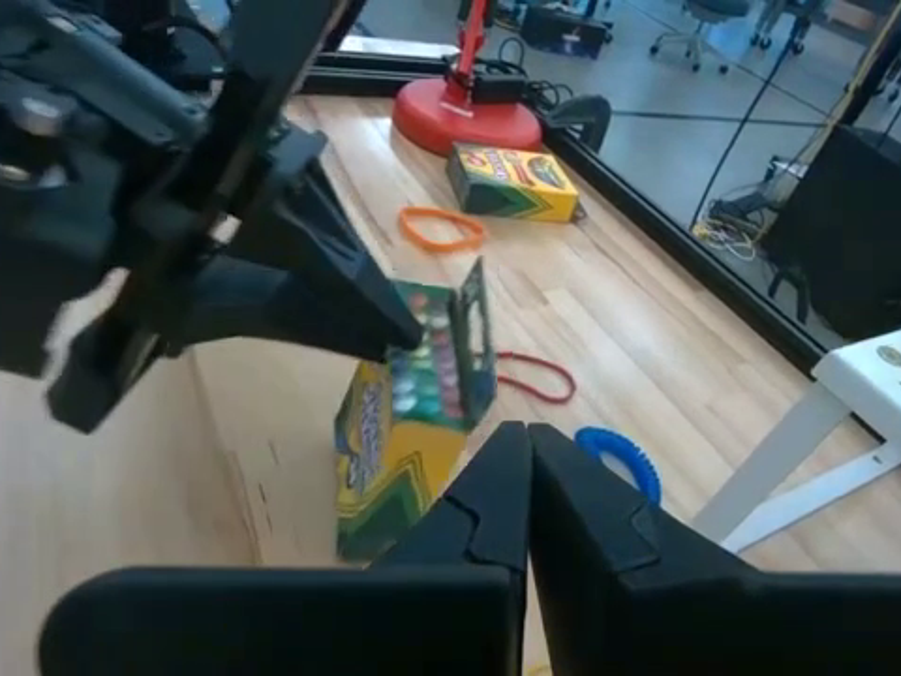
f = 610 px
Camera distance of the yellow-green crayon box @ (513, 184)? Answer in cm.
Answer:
48.8cm, roughly.
